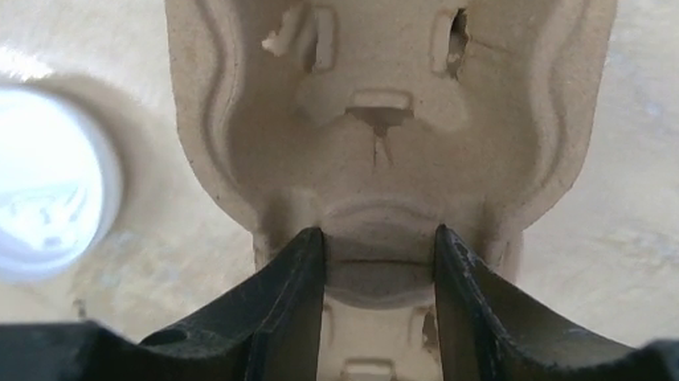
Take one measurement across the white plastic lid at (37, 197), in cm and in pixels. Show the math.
True size ≈ 9.4 cm
Opposite edges: (37, 90), (37, 279)
Size in pixels = 279 − 90 = 189 px
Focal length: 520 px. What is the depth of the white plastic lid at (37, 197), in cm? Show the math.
Distance from the camera = focal length × true size / size in pixels = 520 × 9.4 / 189 = 25.9 cm
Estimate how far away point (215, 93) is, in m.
0.125
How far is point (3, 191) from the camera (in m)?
0.260
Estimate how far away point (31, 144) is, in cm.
25.7
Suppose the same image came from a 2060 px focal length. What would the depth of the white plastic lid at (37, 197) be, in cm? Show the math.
Distance from the camera = focal length × true size / size in pixels = 2060 × 9.4 / 189 = 102.5 cm
